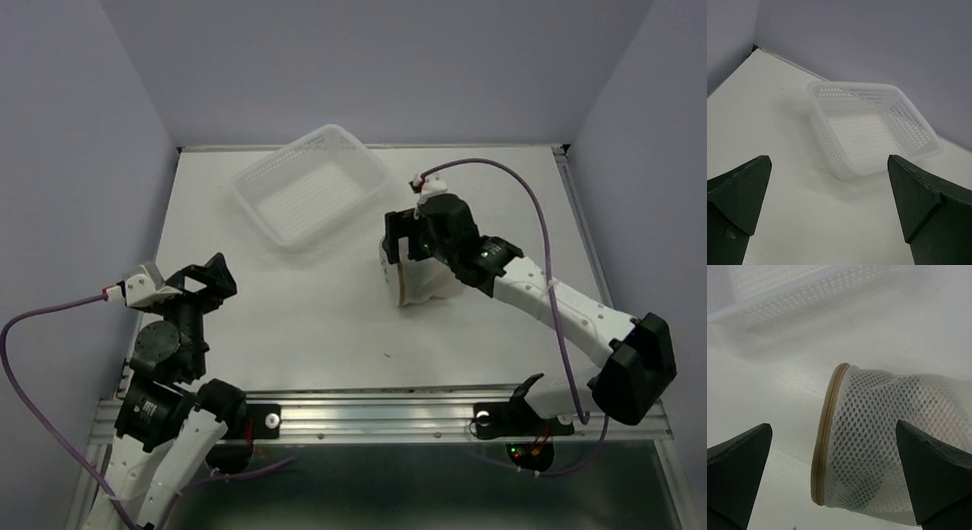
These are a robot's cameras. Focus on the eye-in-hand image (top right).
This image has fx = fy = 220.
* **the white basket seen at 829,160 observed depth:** 49.9 centimeters
